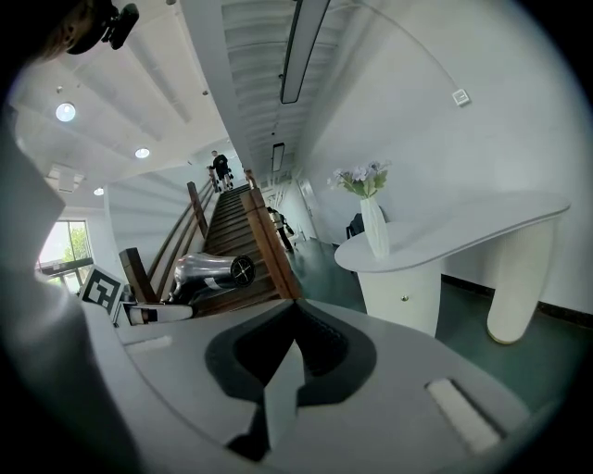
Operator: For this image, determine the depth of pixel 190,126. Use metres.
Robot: I'd say 3.213 m.
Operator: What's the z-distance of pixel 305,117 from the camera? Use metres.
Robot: 2.050 m from the camera.
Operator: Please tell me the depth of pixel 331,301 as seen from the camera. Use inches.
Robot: Somewhere near 58.6 in.
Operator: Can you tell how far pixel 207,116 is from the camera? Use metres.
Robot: Roughly 3.183 m from the viewpoint.
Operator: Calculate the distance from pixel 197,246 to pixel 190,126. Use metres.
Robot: Just about 4.143 m.
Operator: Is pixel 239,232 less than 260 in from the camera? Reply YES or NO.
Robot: YES
